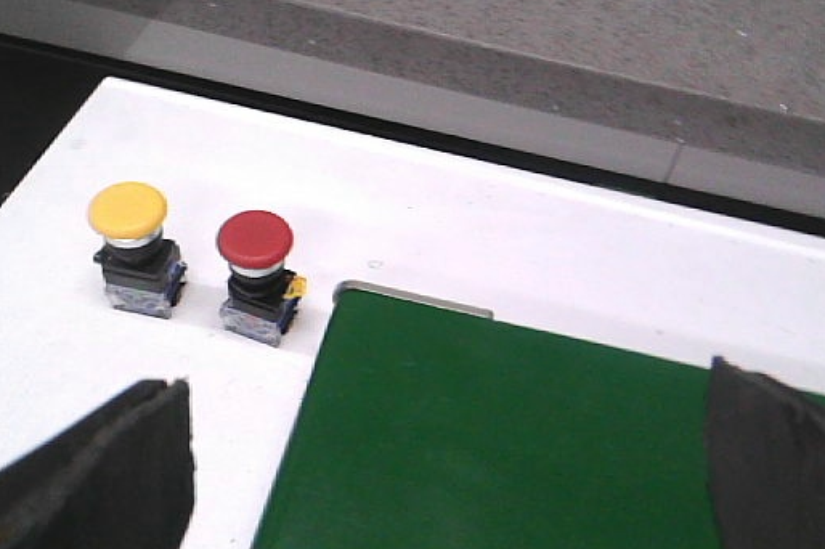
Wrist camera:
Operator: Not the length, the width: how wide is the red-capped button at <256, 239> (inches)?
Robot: 1.5 inches.
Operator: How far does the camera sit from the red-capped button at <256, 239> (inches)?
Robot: 15.7 inches.
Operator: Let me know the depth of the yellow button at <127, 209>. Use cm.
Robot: 40.1 centimetres.
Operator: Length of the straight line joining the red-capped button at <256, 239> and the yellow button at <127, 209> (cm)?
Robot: 6.7 centimetres.
